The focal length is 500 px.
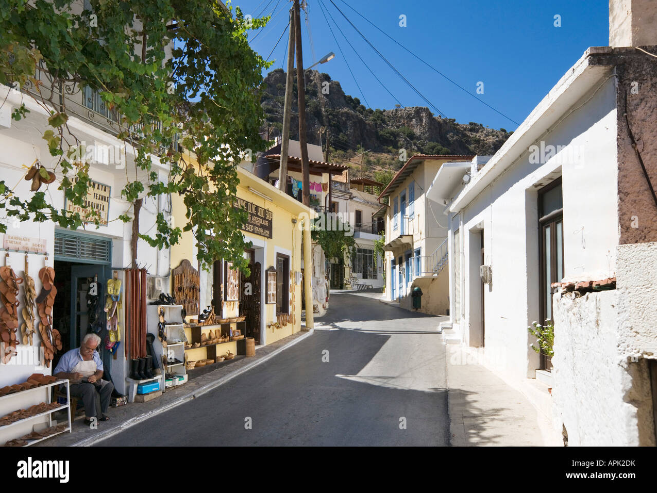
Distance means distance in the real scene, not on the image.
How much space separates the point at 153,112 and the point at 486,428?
5107mm

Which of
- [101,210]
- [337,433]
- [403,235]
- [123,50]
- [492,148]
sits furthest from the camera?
[492,148]

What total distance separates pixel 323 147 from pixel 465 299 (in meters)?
49.6

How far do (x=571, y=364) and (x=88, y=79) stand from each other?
488 cm

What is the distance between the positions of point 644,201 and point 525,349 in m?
3.78

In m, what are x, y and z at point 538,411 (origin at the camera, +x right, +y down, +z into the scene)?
(2.66, 2.09, 6.38)

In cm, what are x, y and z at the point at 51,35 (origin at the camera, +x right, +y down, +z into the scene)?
(-208, -158, 375)

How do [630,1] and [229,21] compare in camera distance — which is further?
[229,21]

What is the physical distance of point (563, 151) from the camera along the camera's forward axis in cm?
585

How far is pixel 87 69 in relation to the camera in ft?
14.3

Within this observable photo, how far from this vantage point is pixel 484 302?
436 inches

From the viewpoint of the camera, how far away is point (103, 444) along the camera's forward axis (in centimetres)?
556

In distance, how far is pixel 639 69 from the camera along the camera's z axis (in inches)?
178

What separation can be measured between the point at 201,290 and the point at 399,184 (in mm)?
21418

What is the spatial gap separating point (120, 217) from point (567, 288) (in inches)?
178

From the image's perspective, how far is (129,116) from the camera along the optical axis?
13.9ft

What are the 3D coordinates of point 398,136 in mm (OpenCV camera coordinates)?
(10953, -17248, 79052)

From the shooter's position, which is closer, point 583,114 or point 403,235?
point 583,114

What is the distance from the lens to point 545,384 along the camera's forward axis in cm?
700

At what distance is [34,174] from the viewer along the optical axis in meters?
4.25

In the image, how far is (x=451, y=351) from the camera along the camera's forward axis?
12452 millimetres

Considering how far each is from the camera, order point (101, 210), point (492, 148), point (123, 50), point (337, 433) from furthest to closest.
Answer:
point (492, 148) > point (101, 210) > point (337, 433) > point (123, 50)

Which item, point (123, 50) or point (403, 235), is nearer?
point (123, 50)
